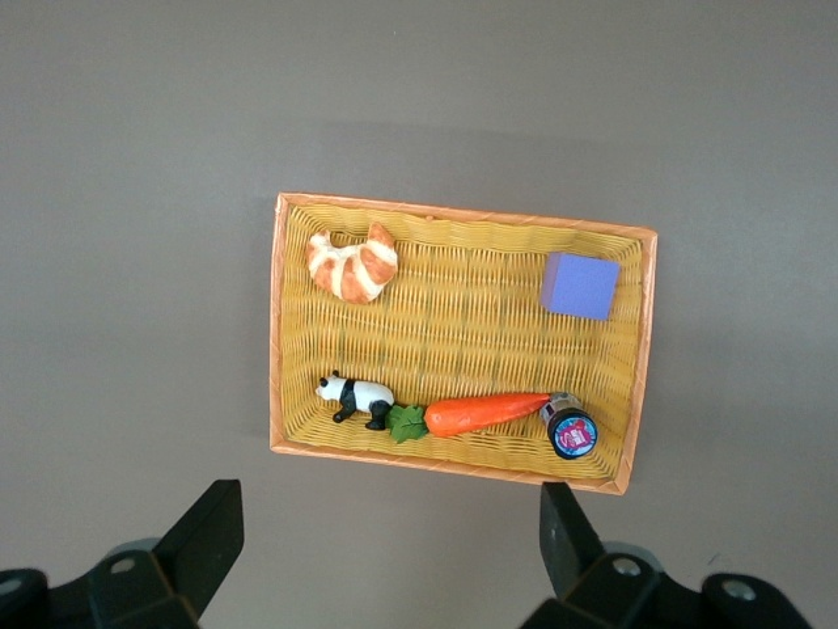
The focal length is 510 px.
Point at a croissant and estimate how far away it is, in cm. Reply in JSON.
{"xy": [356, 271], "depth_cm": 54.6}
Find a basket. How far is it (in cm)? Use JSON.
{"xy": [458, 326], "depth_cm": 59.3}
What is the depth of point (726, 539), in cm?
60.8
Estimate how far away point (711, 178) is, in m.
0.560
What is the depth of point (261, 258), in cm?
60.5
